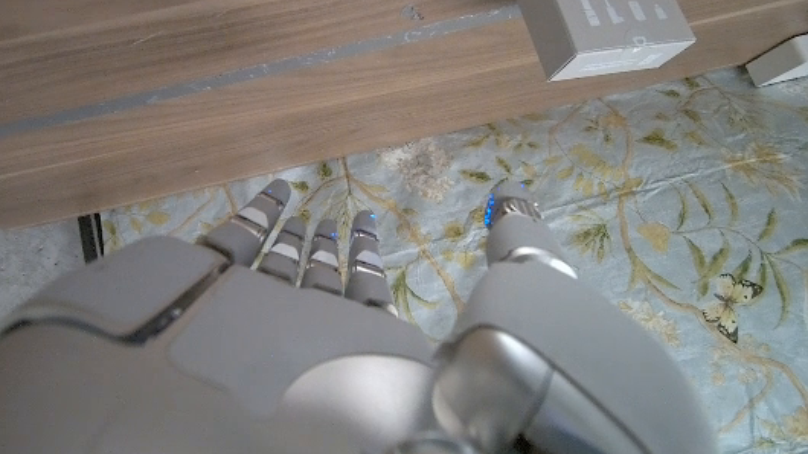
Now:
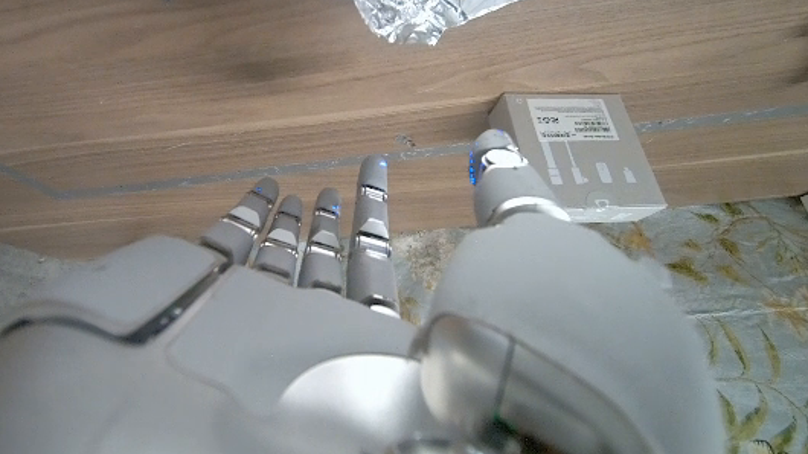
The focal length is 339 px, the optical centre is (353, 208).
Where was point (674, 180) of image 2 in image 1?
hidden
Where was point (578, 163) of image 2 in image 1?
[612, 3]
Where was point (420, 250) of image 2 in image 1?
[410, 161]
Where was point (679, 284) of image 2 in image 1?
[652, 154]
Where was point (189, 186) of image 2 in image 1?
[160, 103]
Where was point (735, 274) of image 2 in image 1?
[699, 138]
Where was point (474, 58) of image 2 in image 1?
out of view
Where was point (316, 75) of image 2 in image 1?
out of view
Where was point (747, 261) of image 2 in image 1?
[708, 126]
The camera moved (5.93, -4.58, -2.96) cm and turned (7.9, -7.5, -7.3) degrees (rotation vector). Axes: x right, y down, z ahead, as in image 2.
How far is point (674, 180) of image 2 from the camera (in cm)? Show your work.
Match in image 1: hidden, so can't triangulate
Depth by eye ≈ 47.2 cm
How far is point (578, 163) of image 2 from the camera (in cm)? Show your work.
Match in image 1: (612, 3)
Lens distortion: small, but non-square pixels can throw off triangulation
Depth by eye ≈ 26.6 cm
